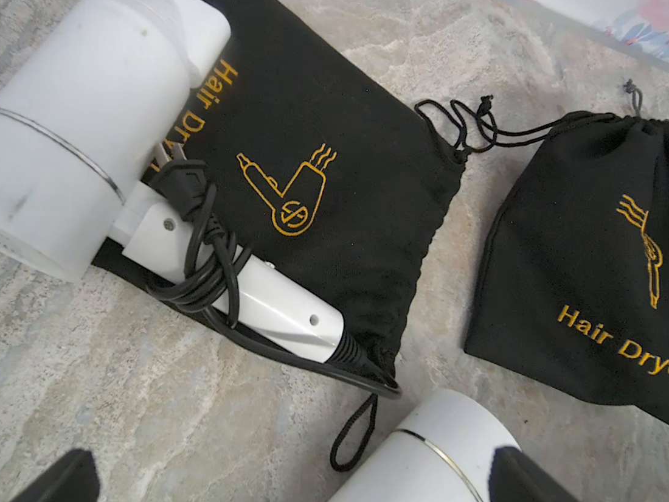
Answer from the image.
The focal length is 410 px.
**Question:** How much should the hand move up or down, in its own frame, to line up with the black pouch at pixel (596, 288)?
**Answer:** 7.5 cm down

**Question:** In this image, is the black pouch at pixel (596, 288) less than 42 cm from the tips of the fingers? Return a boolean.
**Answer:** True

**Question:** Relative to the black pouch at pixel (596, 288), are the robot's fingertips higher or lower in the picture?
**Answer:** Lower

